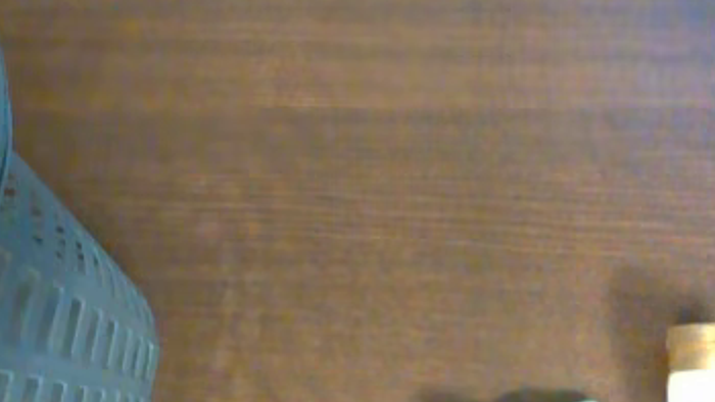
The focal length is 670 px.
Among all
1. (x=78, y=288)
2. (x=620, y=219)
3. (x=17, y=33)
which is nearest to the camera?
(x=78, y=288)

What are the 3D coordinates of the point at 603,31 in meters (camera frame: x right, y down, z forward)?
(0.177, -0.123, 0.492)

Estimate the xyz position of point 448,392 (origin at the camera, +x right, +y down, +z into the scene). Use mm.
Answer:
(56, 118, 410)

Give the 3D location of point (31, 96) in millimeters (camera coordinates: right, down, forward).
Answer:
(-263, -84, 520)

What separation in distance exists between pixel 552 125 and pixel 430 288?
145mm

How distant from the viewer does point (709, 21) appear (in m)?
0.488

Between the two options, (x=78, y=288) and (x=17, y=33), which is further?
(x=17, y=33)

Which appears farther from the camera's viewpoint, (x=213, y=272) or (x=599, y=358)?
(x=213, y=272)

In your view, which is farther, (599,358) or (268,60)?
(268,60)

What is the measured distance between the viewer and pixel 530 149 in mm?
464

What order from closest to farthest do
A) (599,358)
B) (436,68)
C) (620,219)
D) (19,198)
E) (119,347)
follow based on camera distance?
(19,198)
(119,347)
(599,358)
(620,219)
(436,68)

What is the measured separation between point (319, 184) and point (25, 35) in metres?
0.292

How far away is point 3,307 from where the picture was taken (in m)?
0.216

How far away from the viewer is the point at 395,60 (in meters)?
0.500

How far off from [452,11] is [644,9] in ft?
0.451

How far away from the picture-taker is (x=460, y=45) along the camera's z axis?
499mm

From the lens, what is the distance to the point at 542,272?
43.3 centimetres

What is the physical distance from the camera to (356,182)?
1.534 ft

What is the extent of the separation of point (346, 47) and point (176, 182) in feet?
0.536

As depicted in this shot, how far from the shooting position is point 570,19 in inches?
19.62

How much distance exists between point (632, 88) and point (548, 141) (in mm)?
71

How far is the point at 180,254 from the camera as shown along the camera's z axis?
0.459 meters

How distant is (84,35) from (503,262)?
1.242 ft
